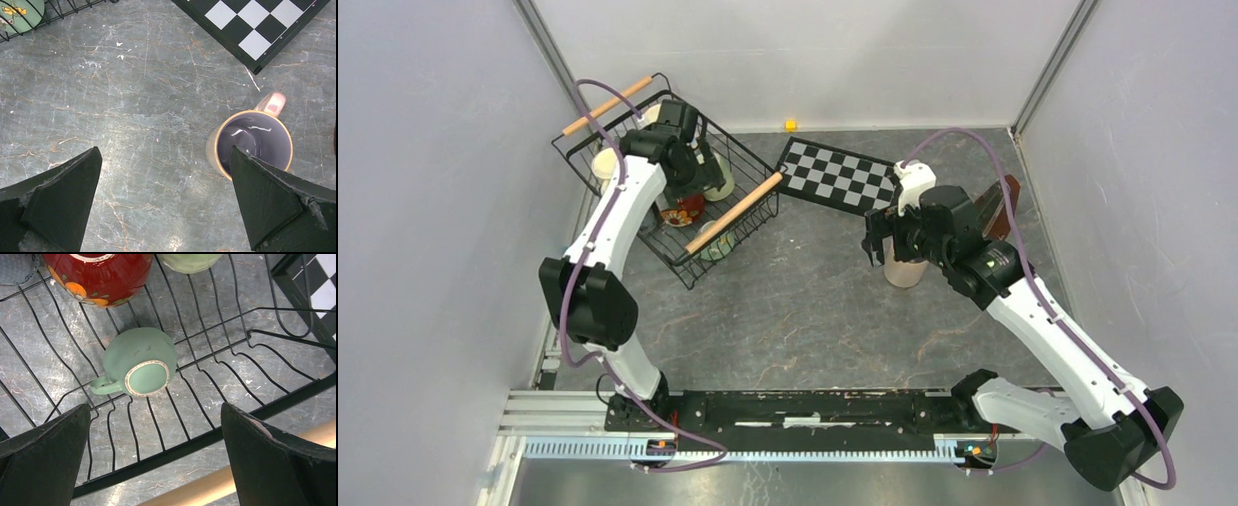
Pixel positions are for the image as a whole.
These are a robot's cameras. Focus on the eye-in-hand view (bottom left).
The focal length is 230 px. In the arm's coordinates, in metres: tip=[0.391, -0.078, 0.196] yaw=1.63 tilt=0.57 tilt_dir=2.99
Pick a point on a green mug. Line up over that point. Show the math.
Green mug: at (138, 361)
Going straight down, the gripper lands at: (143, 369)
Error right in the picture ≈ -0.005 m
Error up in the picture ≈ 0.008 m
Picture right, in the arm's axes = (cos(yaw), sin(yaw)) = (cos(1.63), sin(1.63)) = (-0.059, 0.998)
Picture up, in the arm's axes = (-sin(yaw), cos(yaw)) = (-0.998, -0.059)
Move = error right × picture right + error up × picture up = -0.005 × (-0.059, 0.998) + 0.008 × (-0.998, -0.059) = (-0.008, -0.005) m
New position = tip + move = (0.391, -0.078) + (-0.008, -0.005) = (0.383, -0.083) m
Length of the move = √((-0.008)² + (-0.005)²) = 0.009 m
Lined up already (within 0.02 m)? 0.009 < 0.02, so yes
